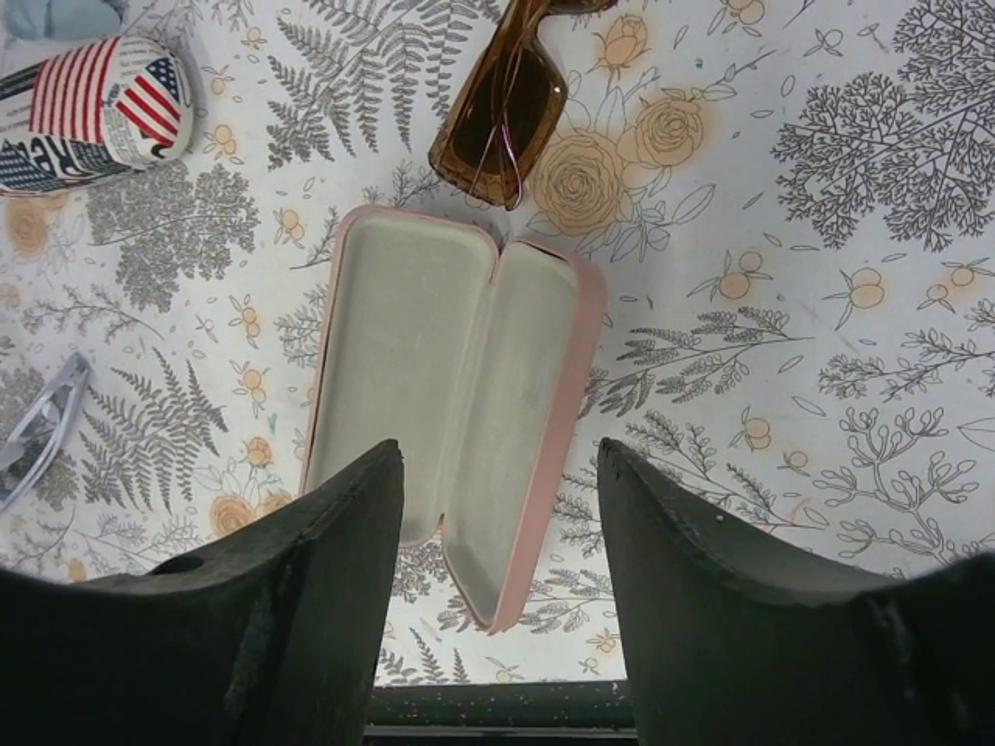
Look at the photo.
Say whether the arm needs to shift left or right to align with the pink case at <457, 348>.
Left
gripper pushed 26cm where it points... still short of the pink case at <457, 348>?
Nope
